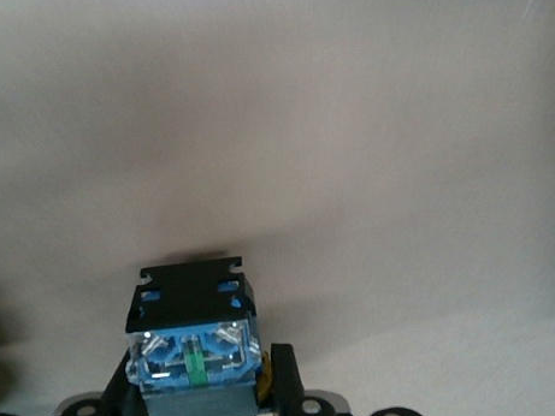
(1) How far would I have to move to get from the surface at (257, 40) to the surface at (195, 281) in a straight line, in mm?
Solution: Approximately 73mm.
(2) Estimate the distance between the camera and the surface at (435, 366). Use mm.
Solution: Approximately 194mm.
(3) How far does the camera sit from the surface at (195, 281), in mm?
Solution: Approximately 142mm.
